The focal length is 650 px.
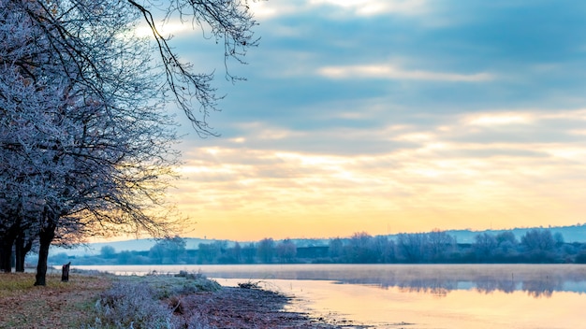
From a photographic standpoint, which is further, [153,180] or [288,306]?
[288,306]

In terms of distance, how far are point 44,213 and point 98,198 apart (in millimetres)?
3607

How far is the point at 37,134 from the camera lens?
1171cm

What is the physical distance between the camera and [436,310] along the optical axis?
106 ft

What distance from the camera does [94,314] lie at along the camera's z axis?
16203 mm

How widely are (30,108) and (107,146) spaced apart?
19.3 ft

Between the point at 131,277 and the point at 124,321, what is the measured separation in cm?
2731

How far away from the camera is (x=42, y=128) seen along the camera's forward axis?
10.9 meters

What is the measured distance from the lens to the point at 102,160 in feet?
47.0

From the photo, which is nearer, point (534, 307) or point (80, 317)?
point (80, 317)

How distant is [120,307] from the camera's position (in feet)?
50.6

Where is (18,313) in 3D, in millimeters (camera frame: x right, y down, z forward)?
(-6990, 3799, 16641)

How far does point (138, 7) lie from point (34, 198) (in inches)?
249

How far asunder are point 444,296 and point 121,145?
102 ft

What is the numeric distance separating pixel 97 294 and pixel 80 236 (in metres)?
13.5

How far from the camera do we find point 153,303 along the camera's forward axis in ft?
54.1

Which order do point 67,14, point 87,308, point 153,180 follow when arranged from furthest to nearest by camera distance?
1. point 153,180
2. point 87,308
3. point 67,14

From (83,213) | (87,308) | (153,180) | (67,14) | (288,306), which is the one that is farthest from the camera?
(288,306)

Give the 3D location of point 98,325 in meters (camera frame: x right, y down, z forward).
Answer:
(-4.29, 3.57, 14.45)

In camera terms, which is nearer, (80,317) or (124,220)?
(80,317)

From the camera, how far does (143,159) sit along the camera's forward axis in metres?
19.5

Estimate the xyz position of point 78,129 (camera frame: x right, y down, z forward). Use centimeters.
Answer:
(-459, -75, 1398)

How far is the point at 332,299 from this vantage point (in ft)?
131
